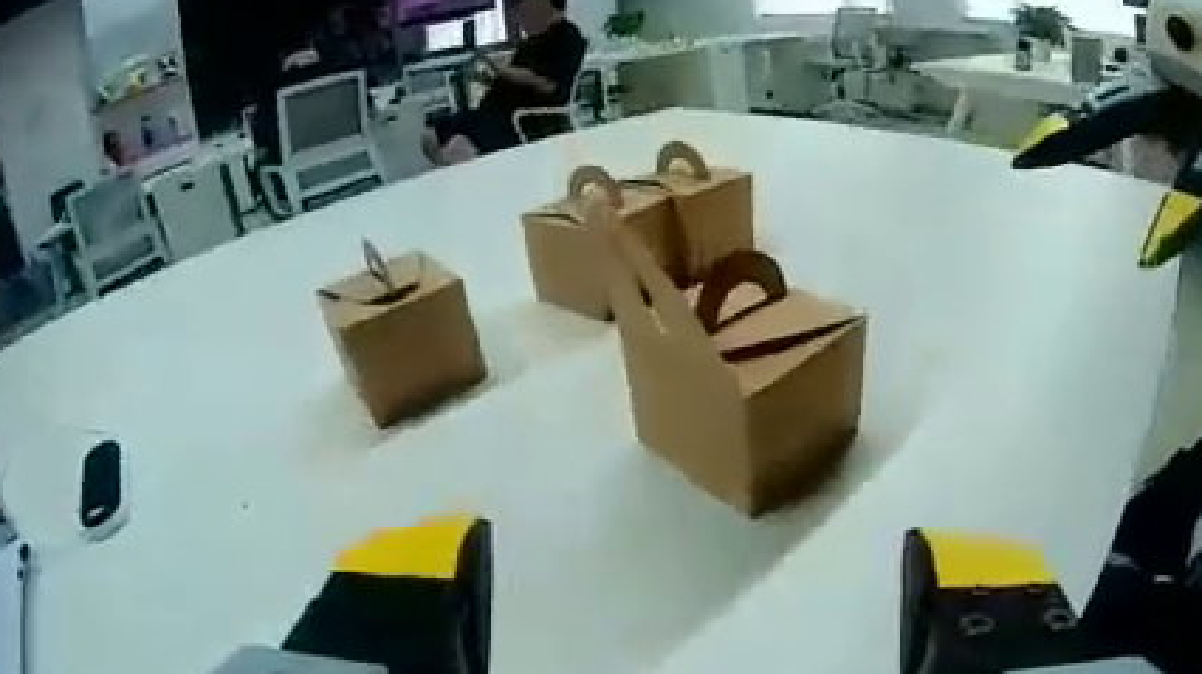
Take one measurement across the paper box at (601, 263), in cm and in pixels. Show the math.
True size ≈ 12.6 cm
Edge pixels: (601, 170), (601, 317)
Apparent size = 317 - 170 = 147 px
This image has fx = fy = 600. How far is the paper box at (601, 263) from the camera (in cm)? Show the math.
Depth = focal length · true size / apparent size = 600 · 12.6 / 147 = 51.4 cm
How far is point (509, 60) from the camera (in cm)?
259.1
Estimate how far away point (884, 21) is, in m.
4.53
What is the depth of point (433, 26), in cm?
298.7
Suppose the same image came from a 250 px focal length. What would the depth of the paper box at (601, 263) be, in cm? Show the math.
Depth = focal length · true size / apparent size = 250 · 12.6 / 147 = 21.4 cm
